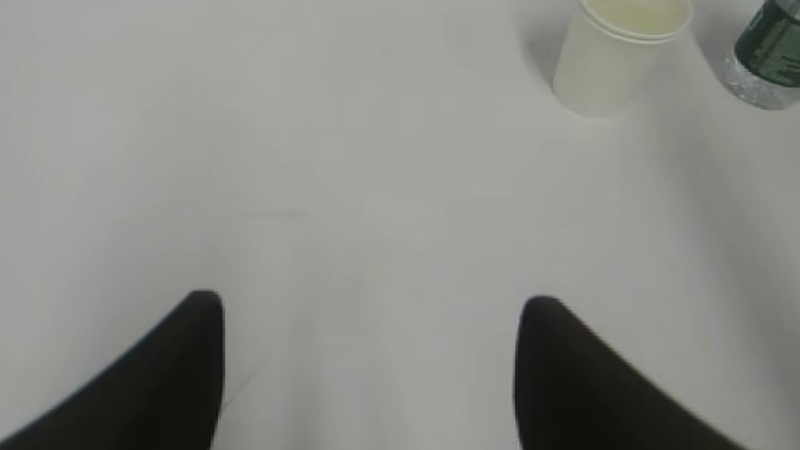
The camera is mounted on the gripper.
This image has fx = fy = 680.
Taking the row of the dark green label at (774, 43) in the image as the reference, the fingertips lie below it.
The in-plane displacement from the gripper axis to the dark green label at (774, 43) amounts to 10.6 inches right and 1.3 inches down.
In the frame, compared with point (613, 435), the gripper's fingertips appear higher.
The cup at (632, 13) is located 15.6 inches from the end effector's fingertips.
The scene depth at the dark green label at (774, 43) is 18.2 inches.
